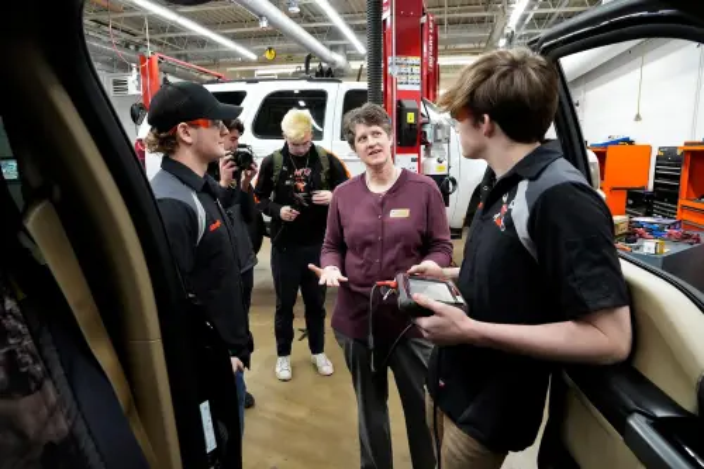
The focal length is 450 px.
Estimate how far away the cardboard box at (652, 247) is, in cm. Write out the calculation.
Endpoints: (642, 246), (665, 247)
Physical size ≈ 14.0 cm
Size in pixels = sqrt((665 - 642)^2 + (247 - 246)^2) = 23 px
Distance = focal length * physical size / size in pixels = 450 * 14.0 / 23 = 273.9 cm
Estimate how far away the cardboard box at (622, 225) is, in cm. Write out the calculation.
Endpoints: (621, 215), (621, 235)
Physical size ≈ 14.3 cm
Size in pixels = 235 - 215 = 20 px
Distance = focal length * physical size / size in pixels = 450 * 14.3 / 20 = 321.8 cm
